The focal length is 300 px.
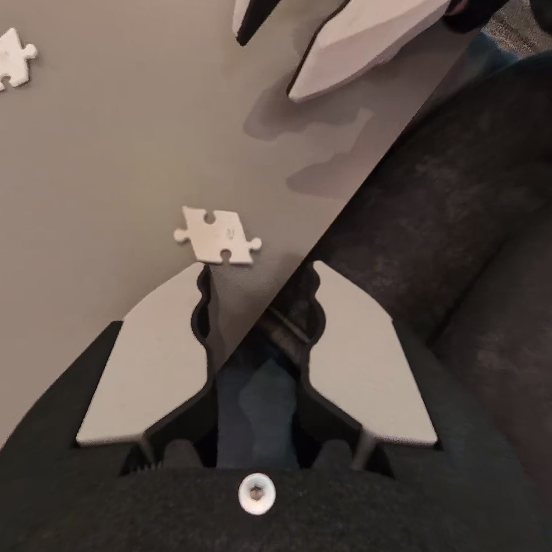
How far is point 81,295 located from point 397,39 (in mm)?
160

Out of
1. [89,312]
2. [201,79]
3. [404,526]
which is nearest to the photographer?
[404,526]

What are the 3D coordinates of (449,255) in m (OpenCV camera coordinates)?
(0.107, -0.011, 0.190)

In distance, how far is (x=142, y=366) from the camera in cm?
7.4

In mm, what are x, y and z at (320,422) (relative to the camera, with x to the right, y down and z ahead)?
(10, 35, 70)

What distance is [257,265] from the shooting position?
149 mm

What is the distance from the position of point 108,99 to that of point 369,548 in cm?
19.4

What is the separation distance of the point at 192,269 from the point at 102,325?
0.055 m

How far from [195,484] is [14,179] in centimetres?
16.1

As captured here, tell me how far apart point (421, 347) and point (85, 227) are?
14.8cm

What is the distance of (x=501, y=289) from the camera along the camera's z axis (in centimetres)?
14.8

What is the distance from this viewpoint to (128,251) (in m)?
0.140

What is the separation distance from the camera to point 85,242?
13.7 cm

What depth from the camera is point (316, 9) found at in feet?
0.587

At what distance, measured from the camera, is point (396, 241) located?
0.191 meters

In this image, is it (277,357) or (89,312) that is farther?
(277,357)

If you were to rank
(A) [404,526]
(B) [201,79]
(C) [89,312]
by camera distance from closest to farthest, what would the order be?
(A) [404,526], (C) [89,312], (B) [201,79]

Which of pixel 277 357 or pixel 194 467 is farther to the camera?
pixel 277 357

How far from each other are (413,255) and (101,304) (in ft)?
0.582

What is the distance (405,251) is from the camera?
0.623 feet

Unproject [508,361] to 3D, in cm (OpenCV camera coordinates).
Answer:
(9.9, 3.7, 13.1)

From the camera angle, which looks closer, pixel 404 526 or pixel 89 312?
pixel 404 526

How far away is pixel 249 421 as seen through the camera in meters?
0.180
